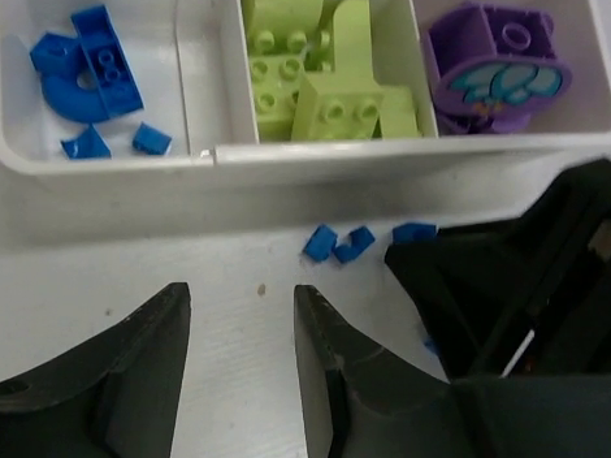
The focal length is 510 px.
With a tolerance of 30 mm, is the gripper pointed at the long white three-compartment plastic tray at column 369, row 156?
No.
Report the distance the purple block at column 497, row 65 lies ahead of the fingertips along the gripper's heading. Roughly is fine.
109 mm.
Range to the long white three-compartment plastic tray at column 369, row 156? Roughly is fine.
199 mm.
lateral offset of the purple block at column 497, row 65 from the gripper fingers? Roughly is fine.
Right: 103 mm.
